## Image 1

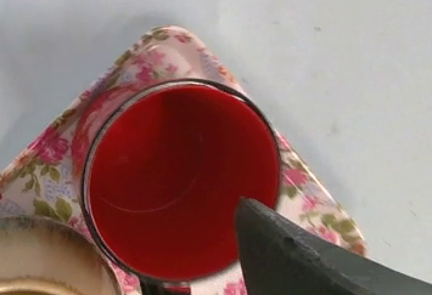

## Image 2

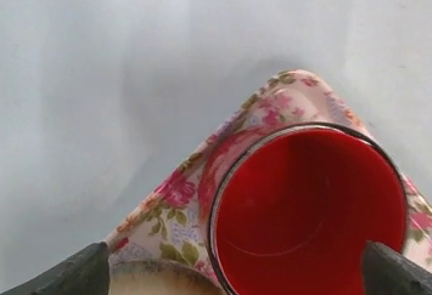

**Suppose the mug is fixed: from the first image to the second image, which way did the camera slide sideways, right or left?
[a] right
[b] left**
b

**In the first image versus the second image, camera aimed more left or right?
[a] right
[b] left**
a

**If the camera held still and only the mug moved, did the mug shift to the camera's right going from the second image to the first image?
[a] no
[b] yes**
a

